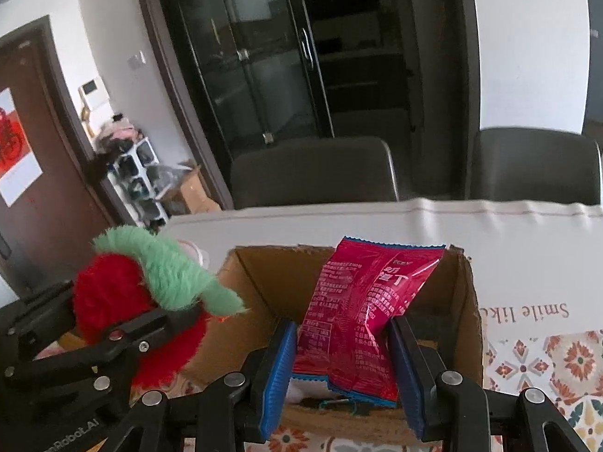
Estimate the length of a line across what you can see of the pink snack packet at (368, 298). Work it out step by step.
Actual span ≈ 6.9 cm
Endpoints: (339, 392), (385, 244)
Span in the image = sqrt((385 - 339)^2 + (392 - 244)^2) = 155 px
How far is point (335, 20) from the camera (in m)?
2.371
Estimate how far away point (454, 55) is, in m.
1.081
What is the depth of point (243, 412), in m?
0.068
